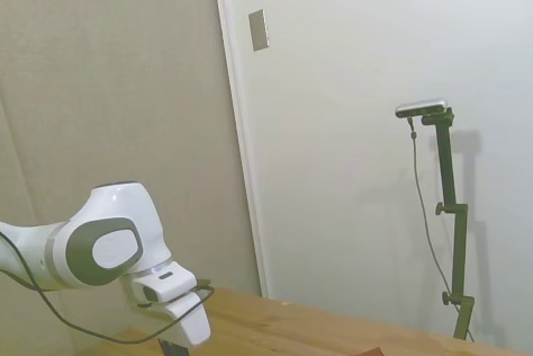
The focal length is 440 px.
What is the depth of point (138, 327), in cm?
75.6
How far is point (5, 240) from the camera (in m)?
0.590
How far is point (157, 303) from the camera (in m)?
0.645
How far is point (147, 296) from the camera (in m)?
0.643
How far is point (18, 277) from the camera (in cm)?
61.6
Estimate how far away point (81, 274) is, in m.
0.559
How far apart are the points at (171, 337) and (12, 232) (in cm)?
26.4
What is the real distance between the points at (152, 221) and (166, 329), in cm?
16.7
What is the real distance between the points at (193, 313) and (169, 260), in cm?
9.6
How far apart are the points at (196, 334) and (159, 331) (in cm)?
9.5
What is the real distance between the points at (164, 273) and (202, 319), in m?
0.090
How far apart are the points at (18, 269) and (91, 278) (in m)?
0.122
